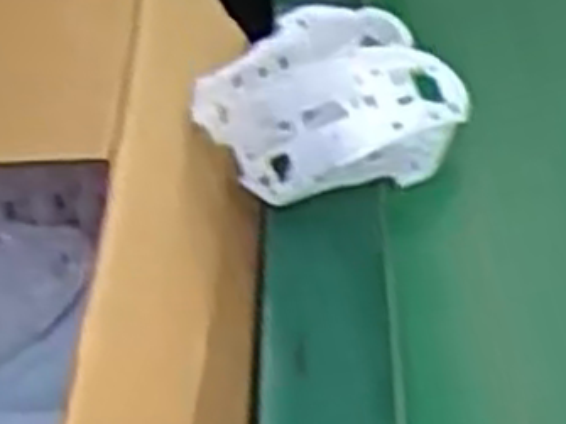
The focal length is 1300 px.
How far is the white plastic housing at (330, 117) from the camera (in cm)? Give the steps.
Edges: (191, 105), (469, 105)
True span ≈ 14.0 cm
Apparent span = 469 − 191 = 278 px
Depth = focal length × true span ÷ apparent span = 1300 × 14.0 ÷ 278 = 65.5 cm
